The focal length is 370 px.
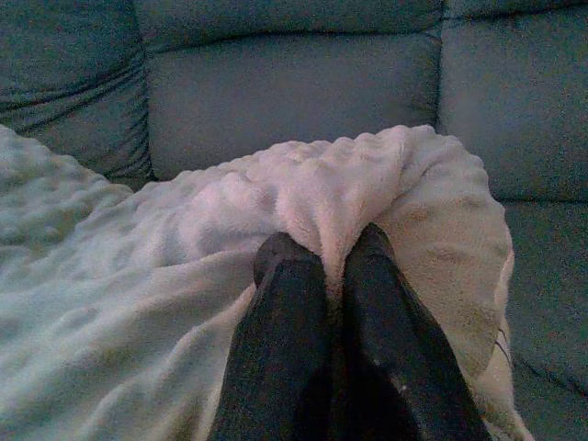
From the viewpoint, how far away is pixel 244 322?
66 mm

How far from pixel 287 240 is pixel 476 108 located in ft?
1.711

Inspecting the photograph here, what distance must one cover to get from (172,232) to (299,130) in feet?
1.585

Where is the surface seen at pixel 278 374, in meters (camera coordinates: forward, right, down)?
(0.056, -0.003, 0.024)

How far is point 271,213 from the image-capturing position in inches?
4.01

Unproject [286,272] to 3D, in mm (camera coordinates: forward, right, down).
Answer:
(70, -2, 11)

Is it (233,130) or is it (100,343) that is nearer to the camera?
(100,343)

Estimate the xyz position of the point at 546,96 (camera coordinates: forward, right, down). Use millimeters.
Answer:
(482, 328, -158)

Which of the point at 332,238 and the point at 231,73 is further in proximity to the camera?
the point at 231,73

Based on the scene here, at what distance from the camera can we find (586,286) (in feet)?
1.313

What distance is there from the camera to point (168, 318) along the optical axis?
94mm

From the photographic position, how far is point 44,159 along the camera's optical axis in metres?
0.236

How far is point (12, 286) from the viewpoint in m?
0.128

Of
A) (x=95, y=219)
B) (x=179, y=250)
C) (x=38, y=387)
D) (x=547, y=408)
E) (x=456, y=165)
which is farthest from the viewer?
(x=547, y=408)

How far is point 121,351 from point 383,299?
62 millimetres

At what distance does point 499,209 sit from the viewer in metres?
0.134

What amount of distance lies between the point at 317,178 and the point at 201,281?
0.042 meters

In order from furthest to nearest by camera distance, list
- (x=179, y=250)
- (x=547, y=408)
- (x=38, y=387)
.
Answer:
(x=547, y=408)
(x=179, y=250)
(x=38, y=387)

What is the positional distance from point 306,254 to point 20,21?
2.398 feet

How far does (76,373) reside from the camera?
0.081 meters

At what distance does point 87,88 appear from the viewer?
0.648 m

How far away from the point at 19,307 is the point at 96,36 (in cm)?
64.6
